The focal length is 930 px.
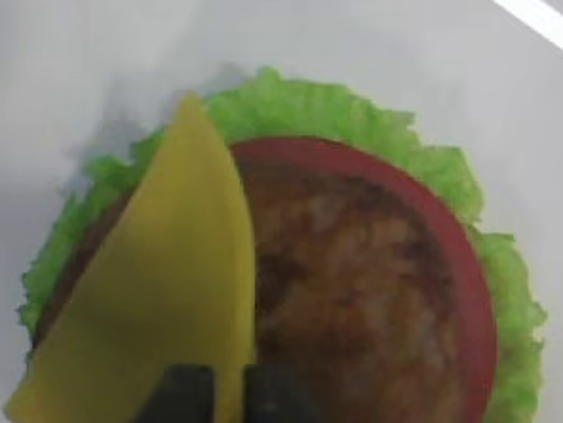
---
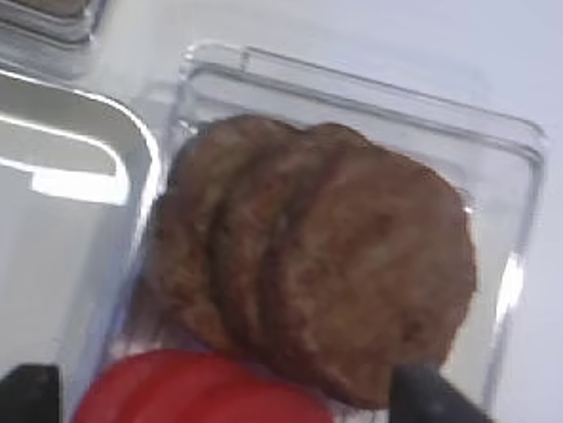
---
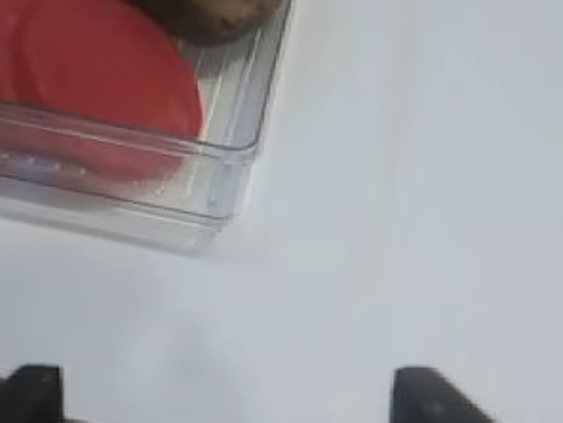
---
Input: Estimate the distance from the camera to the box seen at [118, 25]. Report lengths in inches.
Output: Estimated at 15.2 inches.
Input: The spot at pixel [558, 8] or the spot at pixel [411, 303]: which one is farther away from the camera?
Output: Looks like the spot at pixel [558, 8].
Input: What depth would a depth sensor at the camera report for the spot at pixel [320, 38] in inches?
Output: Looks like 17.6 inches.
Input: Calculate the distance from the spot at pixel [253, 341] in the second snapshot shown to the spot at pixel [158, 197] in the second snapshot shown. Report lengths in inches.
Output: 2.3 inches or so.
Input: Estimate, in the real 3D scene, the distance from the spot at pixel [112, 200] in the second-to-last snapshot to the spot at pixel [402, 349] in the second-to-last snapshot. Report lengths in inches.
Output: Just about 4.9 inches.
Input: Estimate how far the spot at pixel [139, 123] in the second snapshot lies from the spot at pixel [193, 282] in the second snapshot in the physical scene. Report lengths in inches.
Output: roughly 2.8 inches
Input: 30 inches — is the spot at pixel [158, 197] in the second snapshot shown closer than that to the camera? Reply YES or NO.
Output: YES.
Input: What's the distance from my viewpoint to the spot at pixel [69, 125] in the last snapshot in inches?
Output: 13.3 inches from the camera.
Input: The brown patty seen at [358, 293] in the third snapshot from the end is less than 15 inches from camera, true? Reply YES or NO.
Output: YES.
